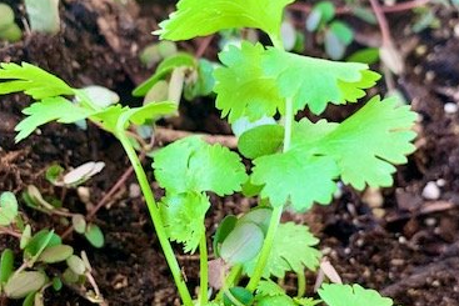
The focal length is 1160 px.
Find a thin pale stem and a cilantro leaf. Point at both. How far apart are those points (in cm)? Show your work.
Thin pale stem: pixel (159, 224), depth ≈ 20.8 cm
Cilantro leaf: pixel (338, 155), depth ≈ 19.4 cm
Difference across the image ≈ 3.3 cm
Depth difference = 20.8 - 19.4 = 1.4 cm
Total distance = sqrt(difference across the image^2 + depth difference^2) = sqrt(3.3^2 + 1.4^2) = 3.6 cm
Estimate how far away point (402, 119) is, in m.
0.197
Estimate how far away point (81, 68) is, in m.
0.257
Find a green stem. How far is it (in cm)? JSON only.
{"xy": [279, 209], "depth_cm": 20.3}
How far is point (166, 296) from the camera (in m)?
0.236
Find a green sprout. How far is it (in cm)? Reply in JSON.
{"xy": [272, 181], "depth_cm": 19.3}
